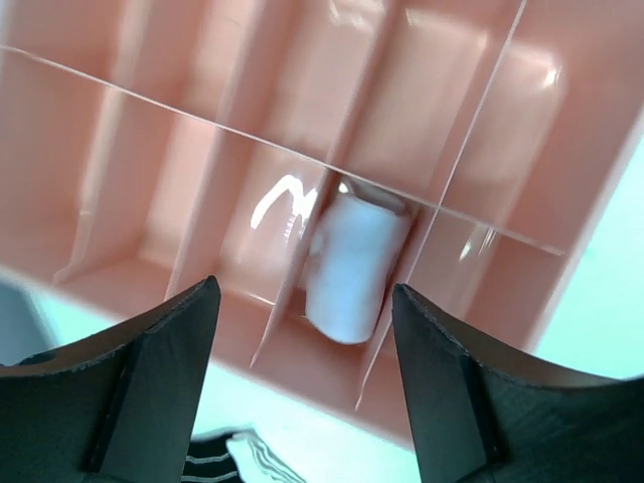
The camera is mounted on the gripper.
Q: From where this photo was taken, how far away is the spot at [213, 232]?
A: That's 25.4 centimetres.
Q: Of the two, the spot at [480, 289] and the spot at [611, 64], which one is farther back?
A: The spot at [480, 289] is deeper.
Q: Depth estimate for the spot at [394, 429], please.
A: About 20.2 centimetres.
Q: how far away is the spot at [614, 225] from the spot at [480, 289]
A: approx 9.3 centimetres
Q: Calculate the distance from the spot at [213, 232] to the spot at [322, 135].
A: Somewhere around 9.6 centimetres.
Q: Is the spot at [58, 279] further back in the scene than the spot at [322, 135]? Return a boolean.
A: False
